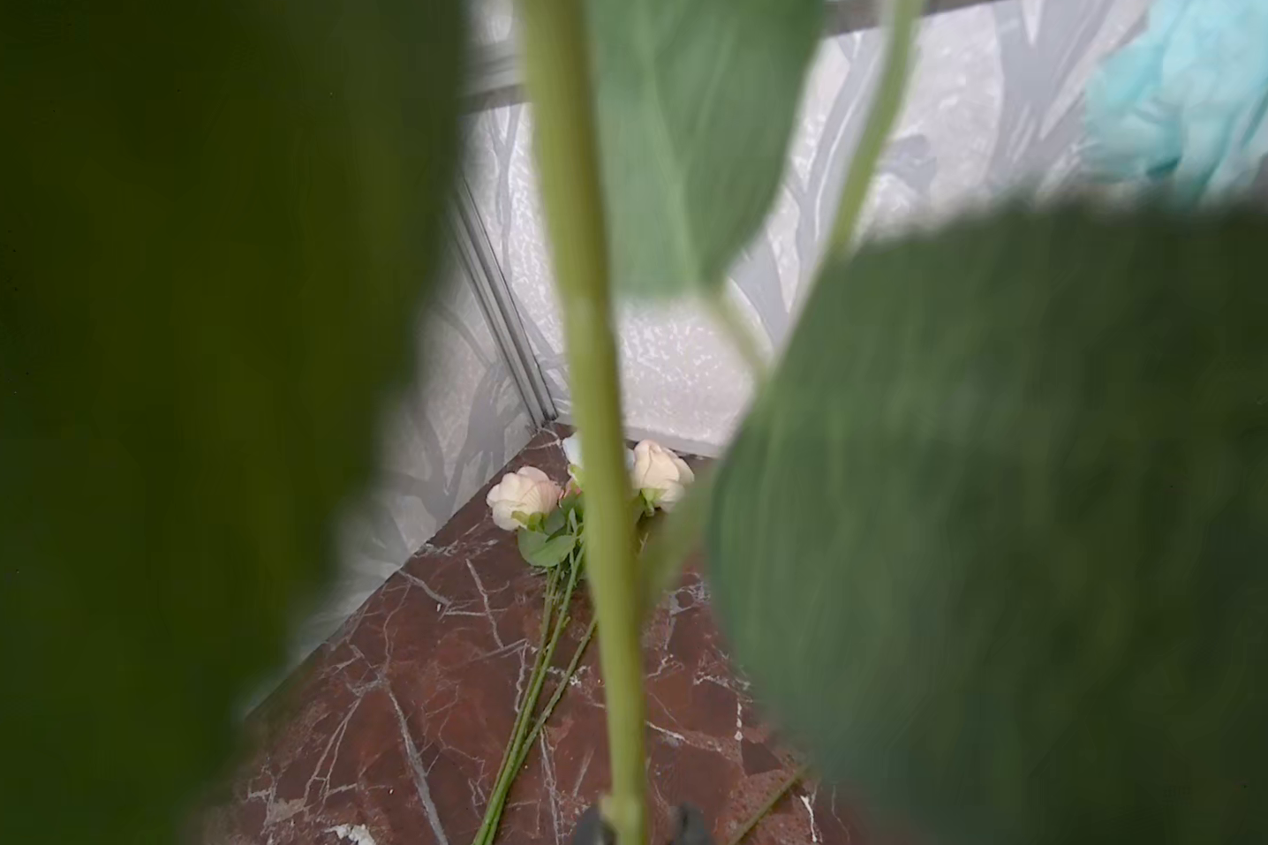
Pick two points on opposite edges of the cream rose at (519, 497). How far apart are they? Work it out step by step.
Physical span: about 7.3 cm
Opposite edges: (492, 514), (551, 479)
Span in pixels = sqrt((551 - 492)^2 + (514 - 479)^2) = 69 px
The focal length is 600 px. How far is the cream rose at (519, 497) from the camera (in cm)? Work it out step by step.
Depth = focal length * physical span / span in pixels = 600 * 7.3 / 69 = 63.5 cm
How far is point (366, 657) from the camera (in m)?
0.610
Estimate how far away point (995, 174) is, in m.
0.402
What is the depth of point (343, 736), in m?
0.543
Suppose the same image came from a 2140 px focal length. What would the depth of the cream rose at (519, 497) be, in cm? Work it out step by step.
Depth = focal length * physical span / span in pixels = 2140 * 7.3 / 69 = 226.4 cm
